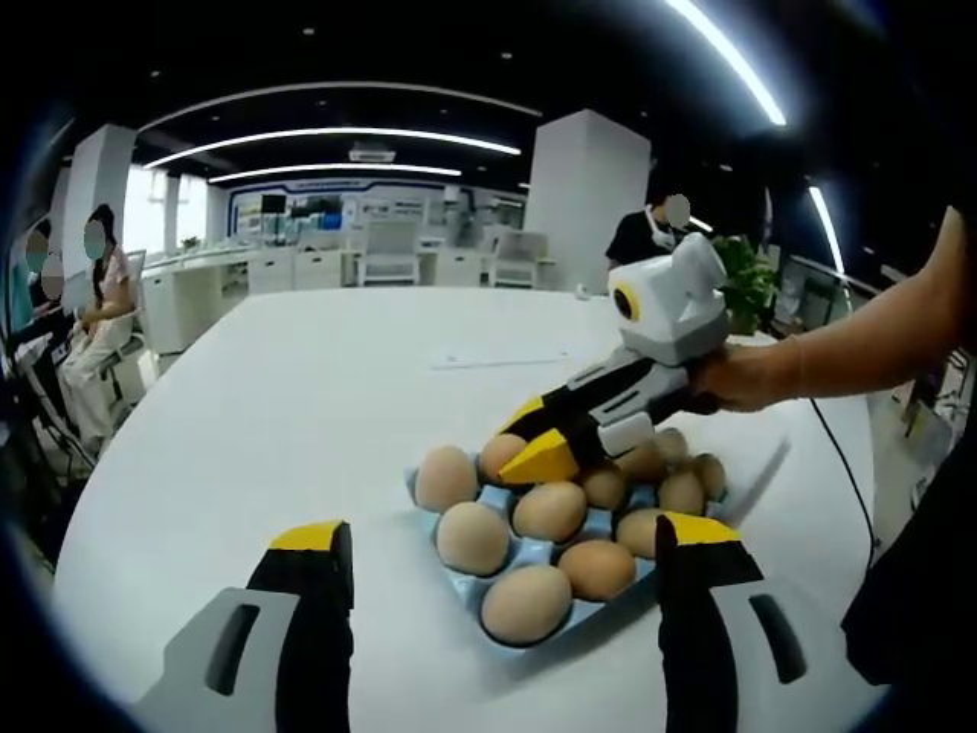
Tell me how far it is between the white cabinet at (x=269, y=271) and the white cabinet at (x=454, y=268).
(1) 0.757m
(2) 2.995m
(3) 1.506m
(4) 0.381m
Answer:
3
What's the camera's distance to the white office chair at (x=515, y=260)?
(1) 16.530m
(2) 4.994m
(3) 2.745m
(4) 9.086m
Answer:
3
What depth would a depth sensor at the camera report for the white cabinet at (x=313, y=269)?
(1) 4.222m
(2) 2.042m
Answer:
2
